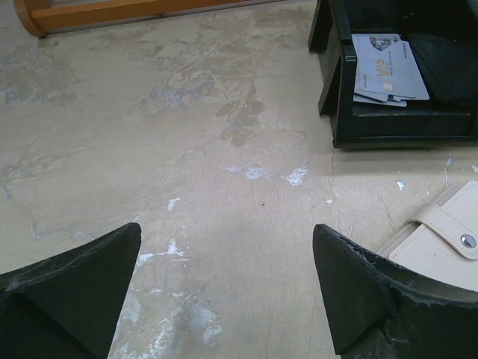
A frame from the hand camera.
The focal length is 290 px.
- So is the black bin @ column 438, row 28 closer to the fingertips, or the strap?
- The strap
